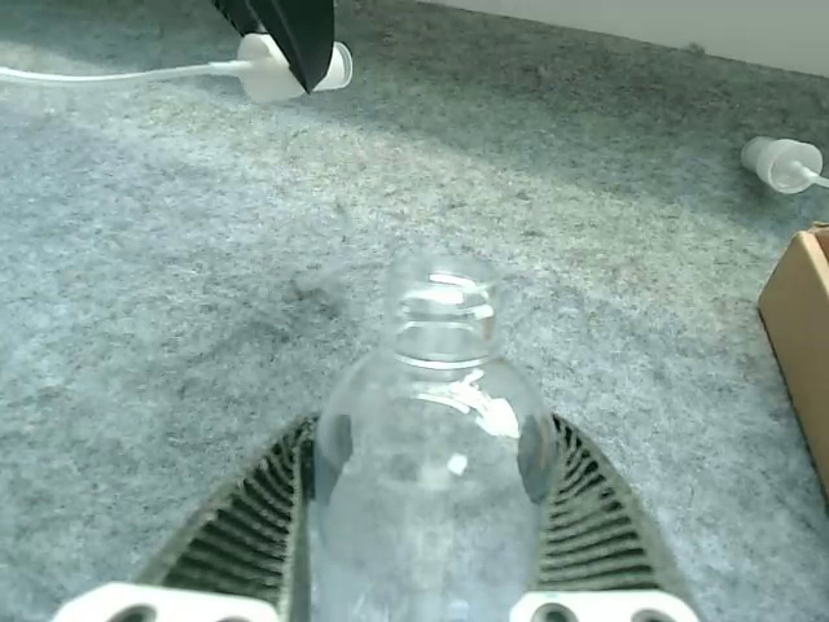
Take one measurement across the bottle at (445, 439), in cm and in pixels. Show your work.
Actual size ≈ 4.7 cm
Endpoints: (316, 439), (553, 439)
Size in the image = 553 − 316 = 237 px
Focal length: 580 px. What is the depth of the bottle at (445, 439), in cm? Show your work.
Distance = focal length × actual size ÷ size in the image = 580 × 4.7 ÷ 237 = 11.5 cm
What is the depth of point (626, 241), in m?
0.274
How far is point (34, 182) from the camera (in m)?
0.294
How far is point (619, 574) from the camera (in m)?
0.082
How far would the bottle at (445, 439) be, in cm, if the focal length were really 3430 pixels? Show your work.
Distance = focal length × actual size ÷ size in the image = 3430 × 4.7 ÷ 237 = 68.0 cm
